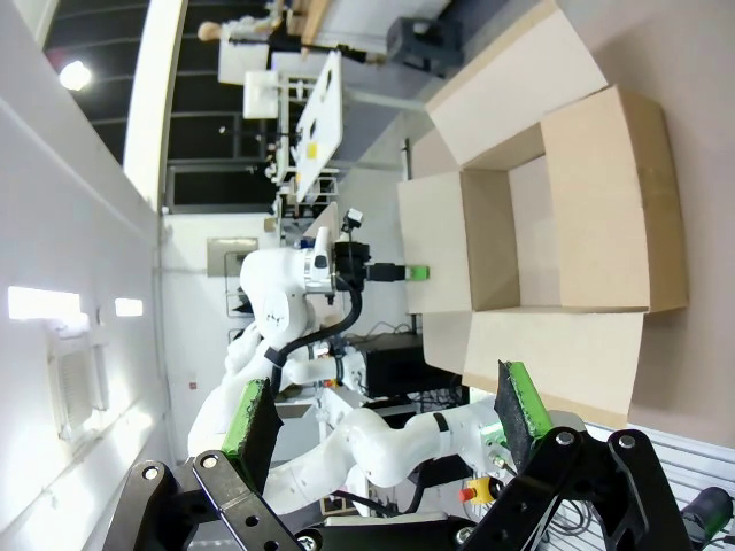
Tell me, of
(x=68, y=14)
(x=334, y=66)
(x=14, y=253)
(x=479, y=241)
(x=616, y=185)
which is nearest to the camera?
(x=616, y=185)

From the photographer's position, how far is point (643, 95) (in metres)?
0.42

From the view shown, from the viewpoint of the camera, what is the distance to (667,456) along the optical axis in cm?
52.3

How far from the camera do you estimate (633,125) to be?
367 millimetres

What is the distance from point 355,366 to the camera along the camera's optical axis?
2099 millimetres

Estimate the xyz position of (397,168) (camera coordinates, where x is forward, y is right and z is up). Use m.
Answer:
(3.033, 0.219, 0.856)

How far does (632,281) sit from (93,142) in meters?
2.92

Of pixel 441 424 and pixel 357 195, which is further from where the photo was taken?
pixel 357 195

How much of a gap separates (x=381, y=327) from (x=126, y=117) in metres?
3.52

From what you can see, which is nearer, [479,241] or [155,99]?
[479,241]

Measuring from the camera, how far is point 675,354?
413 mm

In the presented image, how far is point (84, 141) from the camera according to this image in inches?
81.13

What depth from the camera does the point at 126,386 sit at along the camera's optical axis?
297.5 centimetres

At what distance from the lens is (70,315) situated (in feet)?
6.67

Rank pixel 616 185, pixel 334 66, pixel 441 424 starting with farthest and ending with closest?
1. pixel 334 66
2. pixel 441 424
3. pixel 616 185

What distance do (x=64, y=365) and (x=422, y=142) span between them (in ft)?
7.19

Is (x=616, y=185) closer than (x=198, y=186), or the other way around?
(x=616, y=185)

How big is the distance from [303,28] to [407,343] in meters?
2.33

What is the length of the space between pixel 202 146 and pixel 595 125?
5108 mm

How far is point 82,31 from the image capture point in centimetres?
337.4

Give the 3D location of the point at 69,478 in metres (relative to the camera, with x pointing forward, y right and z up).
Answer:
(1.654, -1.601, -1.044)

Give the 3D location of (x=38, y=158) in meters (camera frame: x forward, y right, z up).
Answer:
(1.535, -1.625, 0.612)

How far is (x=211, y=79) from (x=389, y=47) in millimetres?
2991
